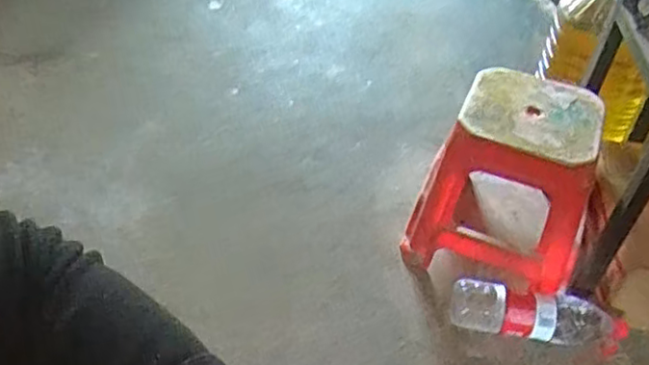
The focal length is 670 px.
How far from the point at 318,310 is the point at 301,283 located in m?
0.073

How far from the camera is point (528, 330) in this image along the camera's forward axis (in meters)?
1.225

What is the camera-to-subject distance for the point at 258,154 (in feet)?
5.251

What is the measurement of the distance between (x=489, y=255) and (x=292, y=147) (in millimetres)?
552

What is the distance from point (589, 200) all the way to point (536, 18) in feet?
3.876

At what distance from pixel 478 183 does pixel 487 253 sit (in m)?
0.258

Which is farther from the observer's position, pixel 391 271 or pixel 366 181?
pixel 366 181

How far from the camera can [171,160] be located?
157.5 centimetres

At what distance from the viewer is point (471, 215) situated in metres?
1.506

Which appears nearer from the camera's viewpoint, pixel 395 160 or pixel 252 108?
pixel 395 160

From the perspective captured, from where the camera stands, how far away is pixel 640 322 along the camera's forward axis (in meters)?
1.283

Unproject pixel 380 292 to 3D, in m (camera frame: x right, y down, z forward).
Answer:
(0.112, 0.219, 1.330)

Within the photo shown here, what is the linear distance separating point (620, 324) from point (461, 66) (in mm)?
898

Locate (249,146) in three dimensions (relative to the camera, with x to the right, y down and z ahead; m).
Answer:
(-0.181, -0.086, 1.613)

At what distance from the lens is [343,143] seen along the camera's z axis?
163.6cm

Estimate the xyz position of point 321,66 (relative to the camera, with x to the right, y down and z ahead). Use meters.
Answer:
(-0.010, -0.329, 1.898)

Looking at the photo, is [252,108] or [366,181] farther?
[252,108]

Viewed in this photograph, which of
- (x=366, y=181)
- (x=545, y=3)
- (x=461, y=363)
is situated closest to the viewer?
(x=461, y=363)

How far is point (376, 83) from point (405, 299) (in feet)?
2.470

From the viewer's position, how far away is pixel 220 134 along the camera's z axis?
1.660m

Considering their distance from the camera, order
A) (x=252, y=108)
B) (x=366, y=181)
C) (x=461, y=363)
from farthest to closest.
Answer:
(x=252, y=108), (x=366, y=181), (x=461, y=363)

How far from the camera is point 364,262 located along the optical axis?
137.5 cm

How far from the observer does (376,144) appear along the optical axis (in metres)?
1.645
